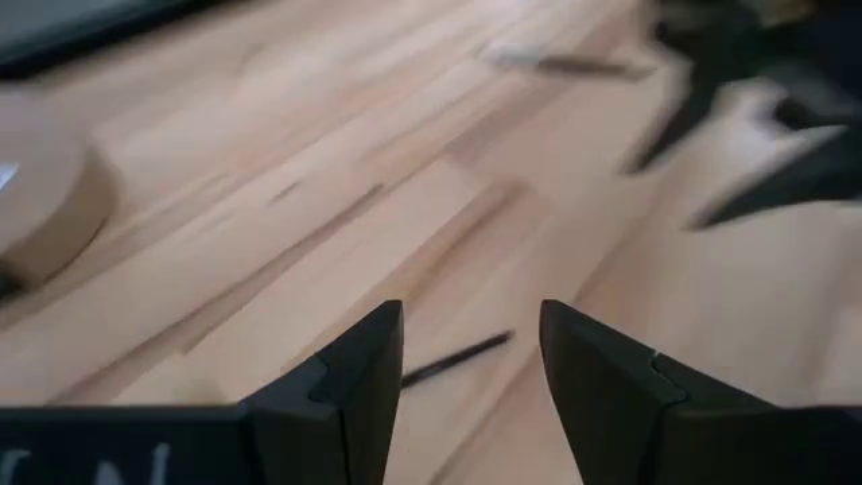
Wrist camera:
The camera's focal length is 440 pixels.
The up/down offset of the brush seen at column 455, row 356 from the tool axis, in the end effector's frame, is 8 cm down.
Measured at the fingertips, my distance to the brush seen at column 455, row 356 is 14 cm.
